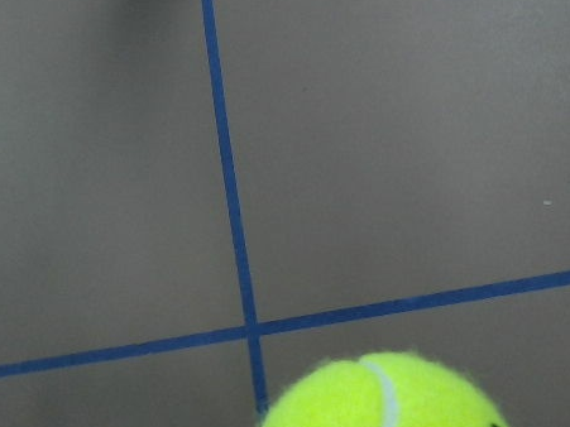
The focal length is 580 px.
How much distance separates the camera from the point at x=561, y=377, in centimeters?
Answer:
38.4 centimeters or so.
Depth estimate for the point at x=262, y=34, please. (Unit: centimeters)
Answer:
About 49.7 centimeters.
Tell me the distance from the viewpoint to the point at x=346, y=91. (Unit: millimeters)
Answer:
466 millimeters, roughly.
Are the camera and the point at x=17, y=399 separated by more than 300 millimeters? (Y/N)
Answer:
Y
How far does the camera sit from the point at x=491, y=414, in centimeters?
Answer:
The camera is 13.1 centimeters from the point at x=491, y=414.
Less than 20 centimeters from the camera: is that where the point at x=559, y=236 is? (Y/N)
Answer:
N
